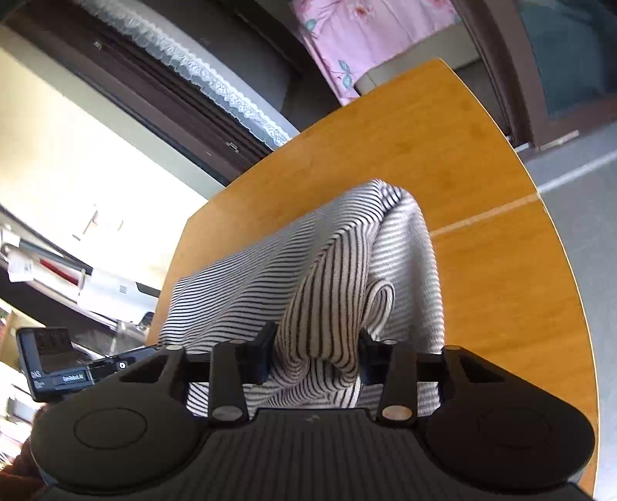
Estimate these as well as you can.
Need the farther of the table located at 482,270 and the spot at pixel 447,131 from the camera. the spot at pixel 447,131
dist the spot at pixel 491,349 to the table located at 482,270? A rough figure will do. 51 mm
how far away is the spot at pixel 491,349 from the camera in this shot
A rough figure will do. 132 mm
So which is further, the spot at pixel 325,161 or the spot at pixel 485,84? the spot at pixel 485,84
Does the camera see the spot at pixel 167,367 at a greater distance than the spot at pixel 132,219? no
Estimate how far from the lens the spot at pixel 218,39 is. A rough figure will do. 1732 mm
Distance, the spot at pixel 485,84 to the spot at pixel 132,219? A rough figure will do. 1405 mm
